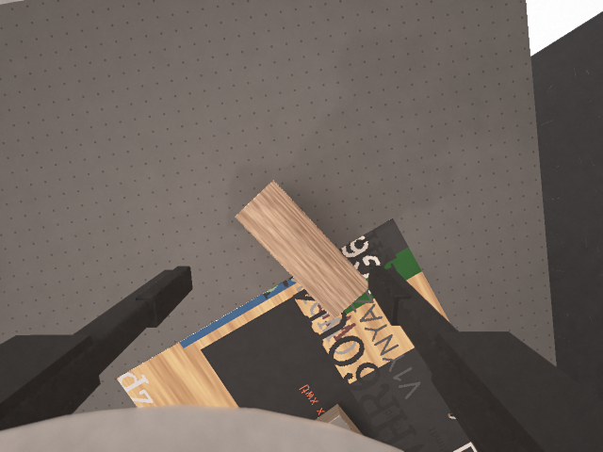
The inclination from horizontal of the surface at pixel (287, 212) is 0°.
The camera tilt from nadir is 6°.
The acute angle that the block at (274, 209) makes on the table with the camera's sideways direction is 47°.
